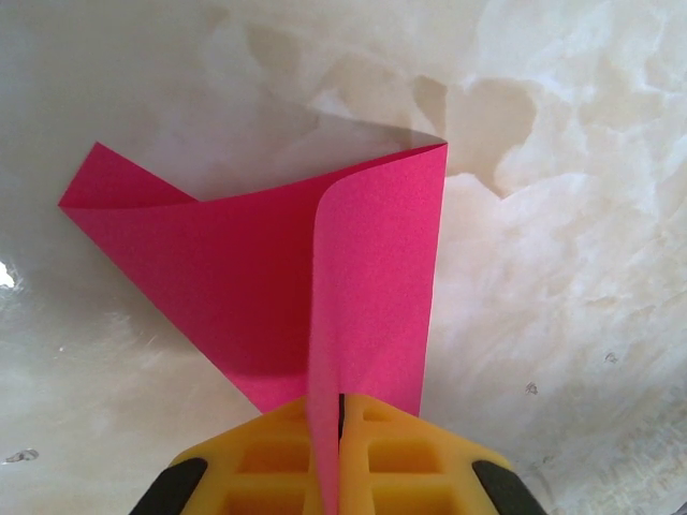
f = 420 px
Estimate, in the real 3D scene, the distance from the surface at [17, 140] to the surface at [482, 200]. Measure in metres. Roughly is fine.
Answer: About 0.10 m apart.
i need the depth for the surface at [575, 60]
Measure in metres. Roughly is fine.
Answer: Maybe 0.11 m.
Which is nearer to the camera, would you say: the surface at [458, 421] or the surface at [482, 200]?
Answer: I'd say the surface at [482, 200].
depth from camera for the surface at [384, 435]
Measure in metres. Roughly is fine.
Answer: The camera is 0.07 m from the surface at [384, 435].
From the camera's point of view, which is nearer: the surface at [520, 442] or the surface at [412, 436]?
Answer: The closer one is the surface at [412, 436].
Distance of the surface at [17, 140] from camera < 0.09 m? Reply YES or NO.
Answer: YES
